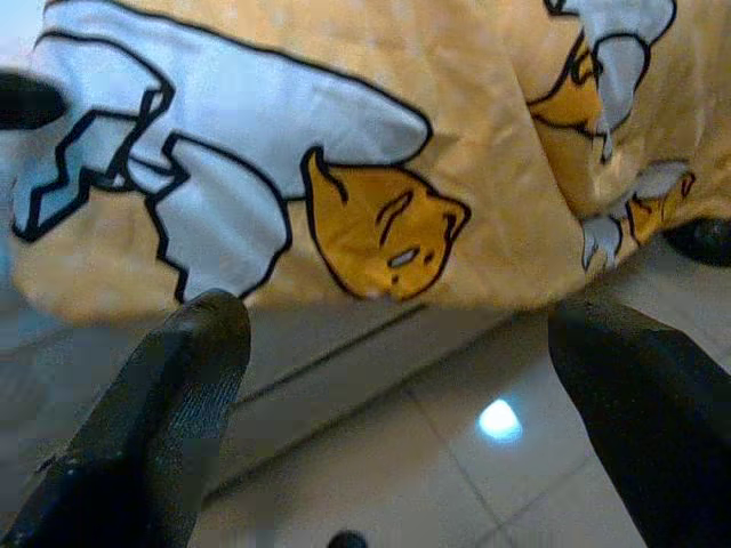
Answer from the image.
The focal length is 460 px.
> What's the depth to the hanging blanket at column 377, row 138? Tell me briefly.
The depth is 30.5 cm.
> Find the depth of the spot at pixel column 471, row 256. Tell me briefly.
That's 39.9 cm.
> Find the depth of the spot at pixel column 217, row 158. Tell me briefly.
The depth is 27.5 cm.
